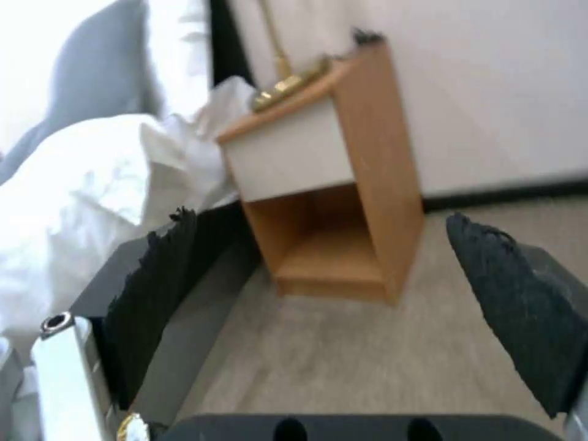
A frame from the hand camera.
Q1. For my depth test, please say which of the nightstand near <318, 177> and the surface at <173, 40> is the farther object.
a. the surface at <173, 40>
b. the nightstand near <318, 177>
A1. a.

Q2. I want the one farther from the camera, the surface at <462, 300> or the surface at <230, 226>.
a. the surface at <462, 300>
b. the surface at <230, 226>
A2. b.

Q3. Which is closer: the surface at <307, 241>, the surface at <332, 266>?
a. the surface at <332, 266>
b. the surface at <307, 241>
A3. a.

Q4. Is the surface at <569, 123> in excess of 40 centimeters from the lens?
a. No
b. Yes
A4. b.

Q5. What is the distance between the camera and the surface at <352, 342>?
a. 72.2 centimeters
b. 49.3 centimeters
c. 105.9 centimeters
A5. a.

